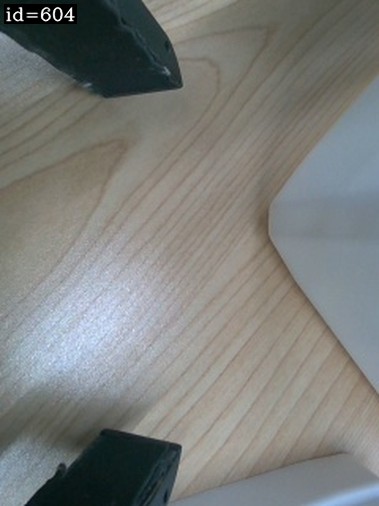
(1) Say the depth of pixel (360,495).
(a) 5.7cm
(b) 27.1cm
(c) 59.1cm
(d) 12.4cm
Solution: d
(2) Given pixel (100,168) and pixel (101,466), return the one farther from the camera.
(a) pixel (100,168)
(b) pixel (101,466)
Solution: a
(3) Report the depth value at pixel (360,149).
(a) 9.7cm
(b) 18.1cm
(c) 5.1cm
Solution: a
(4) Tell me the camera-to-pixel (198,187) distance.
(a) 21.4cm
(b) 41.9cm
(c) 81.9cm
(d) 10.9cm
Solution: d
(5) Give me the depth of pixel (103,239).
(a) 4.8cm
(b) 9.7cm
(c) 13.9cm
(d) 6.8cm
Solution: b
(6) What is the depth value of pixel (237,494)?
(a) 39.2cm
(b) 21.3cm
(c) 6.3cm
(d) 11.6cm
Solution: d
